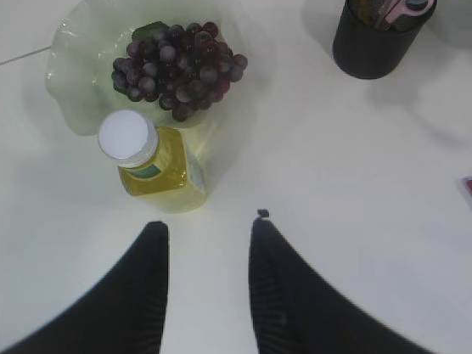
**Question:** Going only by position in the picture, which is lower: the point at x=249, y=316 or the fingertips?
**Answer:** The point at x=249, y=316

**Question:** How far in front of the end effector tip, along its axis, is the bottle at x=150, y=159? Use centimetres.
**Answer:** About 19.0 cm

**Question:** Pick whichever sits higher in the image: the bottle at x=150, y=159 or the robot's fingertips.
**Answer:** The bottle at x=150, y=159

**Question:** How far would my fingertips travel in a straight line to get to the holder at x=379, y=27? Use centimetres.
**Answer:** About 39.6 cm

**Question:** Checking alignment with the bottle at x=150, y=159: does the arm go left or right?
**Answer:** Left

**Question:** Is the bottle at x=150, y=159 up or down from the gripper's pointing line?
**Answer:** Down

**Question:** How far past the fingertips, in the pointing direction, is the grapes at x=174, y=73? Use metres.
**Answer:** About 0.361 m

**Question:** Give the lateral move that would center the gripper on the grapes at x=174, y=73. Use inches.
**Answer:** Left 1.4 in

